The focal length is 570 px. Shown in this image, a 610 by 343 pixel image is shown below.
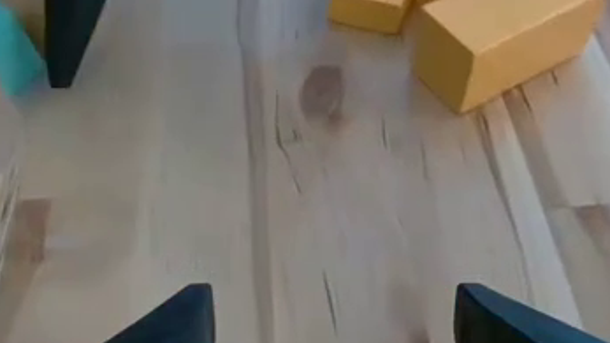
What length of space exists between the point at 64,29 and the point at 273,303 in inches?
5.04

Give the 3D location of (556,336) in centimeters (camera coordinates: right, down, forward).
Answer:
(3.6, 2.4, 8.1)

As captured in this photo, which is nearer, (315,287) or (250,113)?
(315,287)

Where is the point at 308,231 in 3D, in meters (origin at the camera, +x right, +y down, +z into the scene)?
(0.001, 0.019, 0.185)

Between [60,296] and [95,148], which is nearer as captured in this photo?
[60,296]

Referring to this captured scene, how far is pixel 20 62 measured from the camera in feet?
0.736

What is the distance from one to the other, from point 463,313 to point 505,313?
0.042 ft

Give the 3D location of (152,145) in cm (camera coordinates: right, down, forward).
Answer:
(-5.6, -1.0, 21.0)

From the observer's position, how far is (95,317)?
0.170 meters

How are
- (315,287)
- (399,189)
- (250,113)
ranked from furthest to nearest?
(250,113)
(399,189)
(315,287)

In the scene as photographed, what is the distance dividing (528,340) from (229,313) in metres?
0.107

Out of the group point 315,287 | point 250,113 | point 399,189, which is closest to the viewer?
point 315,287

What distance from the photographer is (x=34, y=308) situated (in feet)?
0.567

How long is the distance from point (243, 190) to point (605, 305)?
0.117 m

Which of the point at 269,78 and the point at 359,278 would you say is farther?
the point at 269,78

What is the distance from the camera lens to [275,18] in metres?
0.248

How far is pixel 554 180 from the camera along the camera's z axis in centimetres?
19.3

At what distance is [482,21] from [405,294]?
0.311 feet

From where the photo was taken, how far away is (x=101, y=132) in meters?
0.214

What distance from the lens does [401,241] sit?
0.182 meters

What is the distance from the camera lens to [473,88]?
202 mm

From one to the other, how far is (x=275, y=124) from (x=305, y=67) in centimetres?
3.0

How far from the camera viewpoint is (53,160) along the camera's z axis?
0.680 feet
